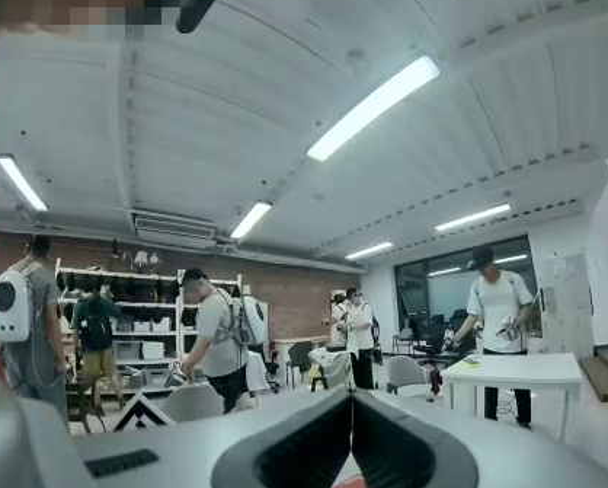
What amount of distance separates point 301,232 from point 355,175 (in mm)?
1979

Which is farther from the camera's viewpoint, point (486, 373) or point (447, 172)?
point (447, 172)

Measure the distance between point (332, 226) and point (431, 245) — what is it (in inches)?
96.21

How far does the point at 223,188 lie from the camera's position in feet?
9.951

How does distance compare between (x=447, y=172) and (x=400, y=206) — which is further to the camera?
(x=400, y=206)

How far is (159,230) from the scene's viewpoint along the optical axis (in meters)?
3.387

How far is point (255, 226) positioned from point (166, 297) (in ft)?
6.405

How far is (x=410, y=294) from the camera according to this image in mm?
4669

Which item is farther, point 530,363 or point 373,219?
point 373,219

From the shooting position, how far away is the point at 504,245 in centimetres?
341.7

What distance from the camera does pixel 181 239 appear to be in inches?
150.08

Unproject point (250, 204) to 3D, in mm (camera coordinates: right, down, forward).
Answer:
(-814, -604, 3460)

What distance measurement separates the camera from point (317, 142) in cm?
175.1

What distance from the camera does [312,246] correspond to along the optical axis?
5.324 meters

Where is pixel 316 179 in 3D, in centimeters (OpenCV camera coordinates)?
(14.5, -83.0, 286.9)

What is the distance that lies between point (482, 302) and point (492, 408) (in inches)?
33.74

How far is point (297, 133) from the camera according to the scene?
2.139m

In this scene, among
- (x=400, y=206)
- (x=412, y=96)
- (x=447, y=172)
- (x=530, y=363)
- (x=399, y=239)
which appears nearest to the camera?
(x=530, y=363)

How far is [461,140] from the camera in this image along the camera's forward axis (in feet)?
6.243

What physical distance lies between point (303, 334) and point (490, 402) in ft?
13.617

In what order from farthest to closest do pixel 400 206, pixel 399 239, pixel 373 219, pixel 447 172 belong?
1. pixel 399 239
2. pixel 373 219
3. pixel 400 206
4. pixel 447 172

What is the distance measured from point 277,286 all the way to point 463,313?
3970mm

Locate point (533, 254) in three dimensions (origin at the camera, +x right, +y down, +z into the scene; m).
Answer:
(4.241, -0.008, 2.753)
